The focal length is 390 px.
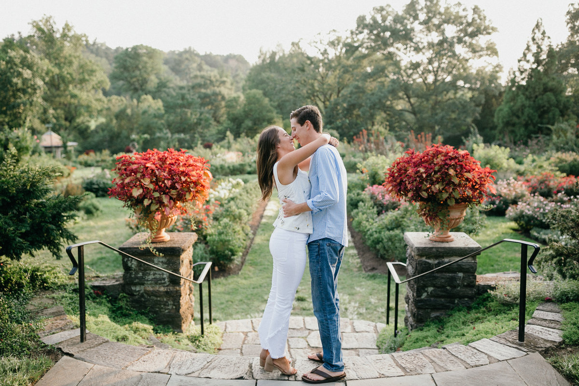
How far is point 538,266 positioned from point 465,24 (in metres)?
23.6

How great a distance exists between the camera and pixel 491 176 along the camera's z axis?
11.6 feet

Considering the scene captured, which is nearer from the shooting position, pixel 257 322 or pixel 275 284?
pixel 275 284

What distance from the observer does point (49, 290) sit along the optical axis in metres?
3.55

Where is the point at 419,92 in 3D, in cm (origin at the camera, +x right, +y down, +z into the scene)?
(783, -608, 2330)

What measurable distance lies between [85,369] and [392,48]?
2578cm

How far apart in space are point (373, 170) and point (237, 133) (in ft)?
63.0

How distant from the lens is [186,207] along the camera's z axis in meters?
3.77

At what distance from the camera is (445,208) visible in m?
3.39

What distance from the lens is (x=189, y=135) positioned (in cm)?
2659

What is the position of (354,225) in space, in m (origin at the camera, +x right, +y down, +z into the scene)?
(1.29, 0.64, 7.61)

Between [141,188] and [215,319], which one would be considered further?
[215,319]

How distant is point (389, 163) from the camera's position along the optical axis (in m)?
9.62

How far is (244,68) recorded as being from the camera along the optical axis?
58.4 m

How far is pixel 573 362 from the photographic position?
220 centimetres

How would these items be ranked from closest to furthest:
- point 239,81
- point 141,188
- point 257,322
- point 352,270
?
1. point 141,188
2. point 257,322
3. point 352,270
4. point 239,81

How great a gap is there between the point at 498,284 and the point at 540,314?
0.52m

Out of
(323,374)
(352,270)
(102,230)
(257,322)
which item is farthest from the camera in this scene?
(102,230)

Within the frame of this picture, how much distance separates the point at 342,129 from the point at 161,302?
22.2m

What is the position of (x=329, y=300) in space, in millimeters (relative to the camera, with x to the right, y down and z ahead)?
(237, 639, 2297)

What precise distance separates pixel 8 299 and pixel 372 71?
2360 centimetres

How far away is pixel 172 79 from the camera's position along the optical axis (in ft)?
122
